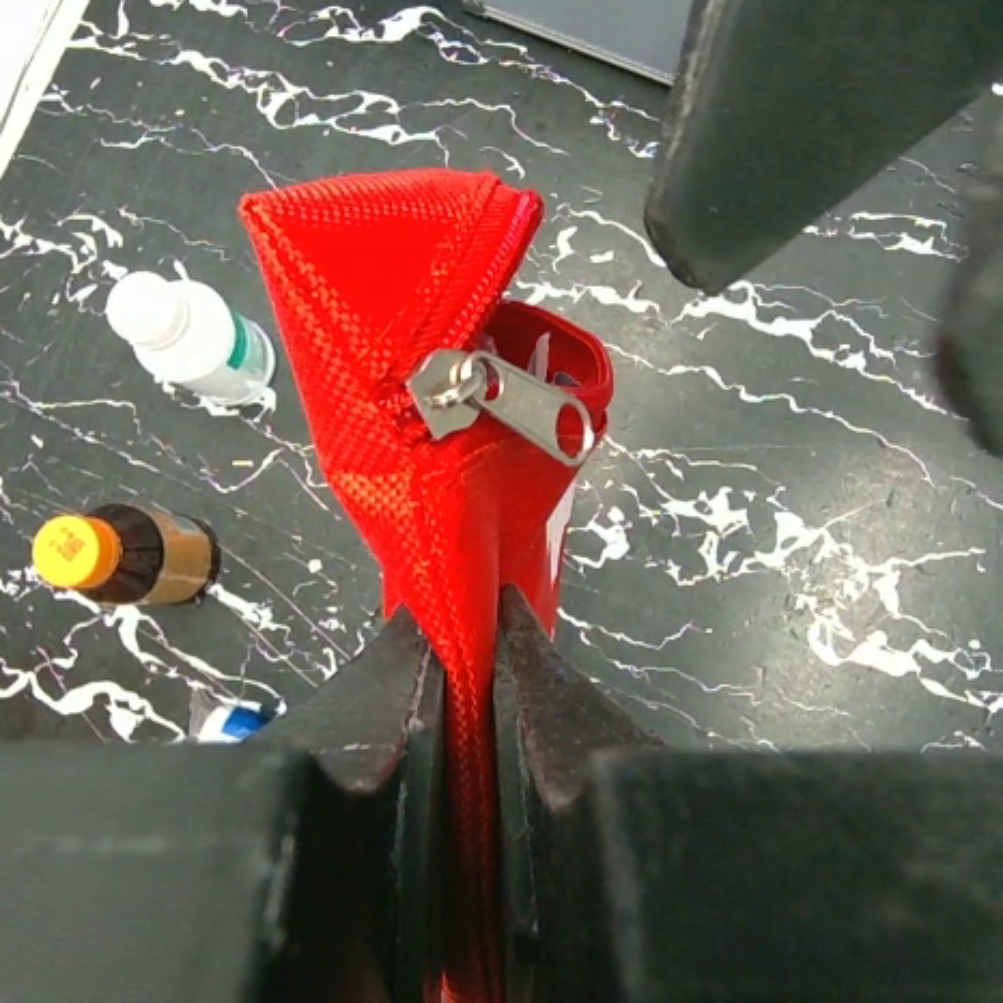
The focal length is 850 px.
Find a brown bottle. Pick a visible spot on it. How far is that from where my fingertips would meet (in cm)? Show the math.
Where the fingertips would meet: at (473, 599), depth ≈ 14.9 cm
Brown bottle: at (119, 552), depth ≈ 34.3 cm
Forward = object depth - fingertip depth = 34.3 - 14.9 = 19.4 cm
Right of the fingertips ≈ -14.7 cm
Down from the fingertips ≈ 0.6 cm
Straight-line distance = √(forward² + right² + down²) = √(19.4² + (-14.7)² + 0.6²) = 24.3 cm
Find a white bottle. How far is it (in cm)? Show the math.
Pixel: (190, 341)
Edge pixels: (172, 383), (208, 286)
Span in the image = √((208 - 172)² + (383 - 286)²) = 103 px
Actual span ≈ 4.5 cm
Depth = focal length × actual span / span in the image = 850 × 4.5 / 103 = 37.1 cm
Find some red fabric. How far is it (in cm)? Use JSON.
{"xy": [386, 270], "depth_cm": 8.8}
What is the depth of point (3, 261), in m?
0.456
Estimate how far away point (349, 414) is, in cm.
9.1
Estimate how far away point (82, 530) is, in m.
0.331
